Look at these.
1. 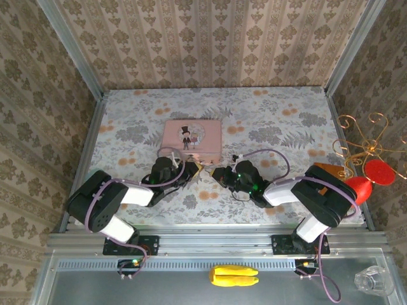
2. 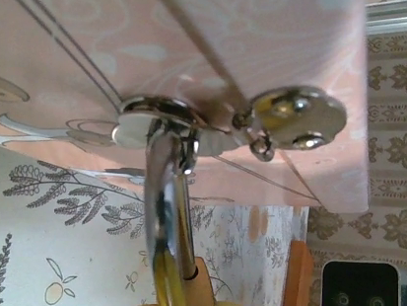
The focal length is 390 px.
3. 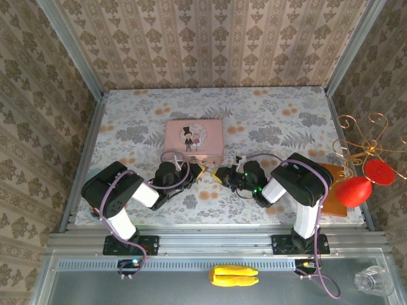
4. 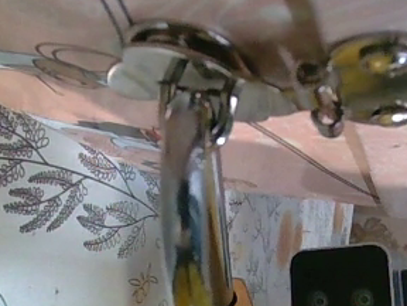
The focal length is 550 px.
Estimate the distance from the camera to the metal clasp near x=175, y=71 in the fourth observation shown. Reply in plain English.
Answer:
Estimated at 2.7 inches.
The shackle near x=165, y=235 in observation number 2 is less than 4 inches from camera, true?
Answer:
yep
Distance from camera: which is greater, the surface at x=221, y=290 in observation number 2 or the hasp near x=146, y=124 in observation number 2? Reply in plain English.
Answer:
Farther: the surface at x=221, y=290 in observation number 2
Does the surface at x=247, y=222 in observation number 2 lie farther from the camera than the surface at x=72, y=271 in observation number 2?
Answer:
yep
